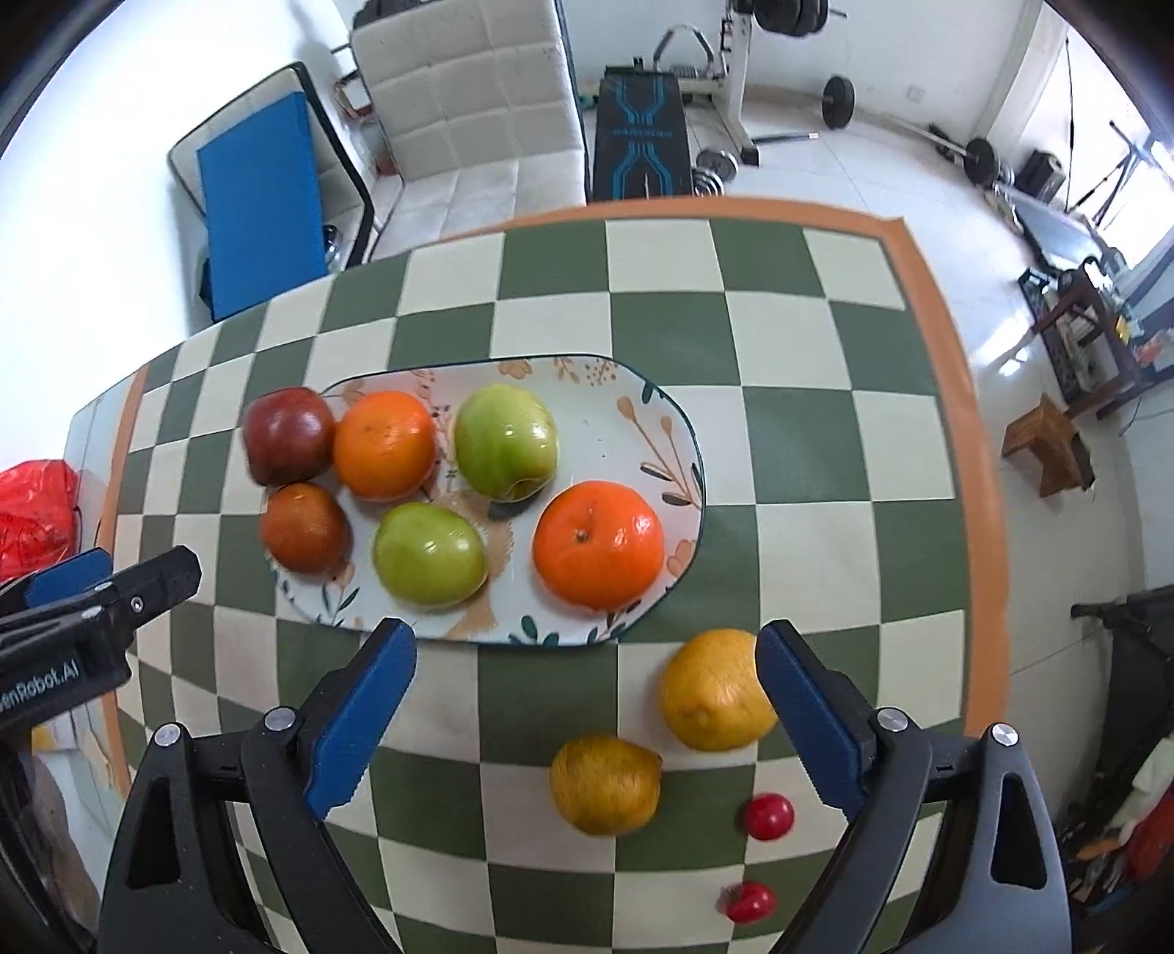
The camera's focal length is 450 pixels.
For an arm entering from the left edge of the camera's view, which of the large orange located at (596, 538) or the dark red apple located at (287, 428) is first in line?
The dark red apple.
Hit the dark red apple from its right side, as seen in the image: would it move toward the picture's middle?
No.
